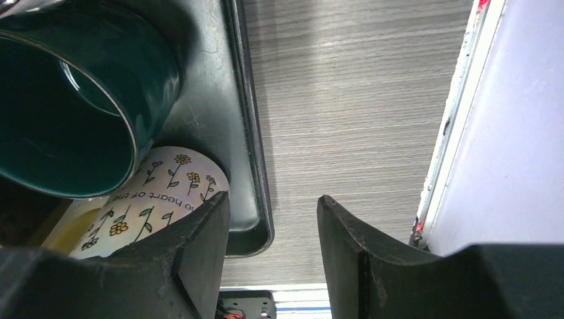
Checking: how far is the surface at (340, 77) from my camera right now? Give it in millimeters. About 199mm.
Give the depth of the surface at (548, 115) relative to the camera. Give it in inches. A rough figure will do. Its depth is about 7in.
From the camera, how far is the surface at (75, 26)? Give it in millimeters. Estimated at 121mm.
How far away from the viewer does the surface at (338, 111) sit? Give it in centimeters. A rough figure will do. Maybe 22cm.
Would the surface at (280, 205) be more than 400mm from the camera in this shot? No.
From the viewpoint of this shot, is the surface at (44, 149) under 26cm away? Yes.
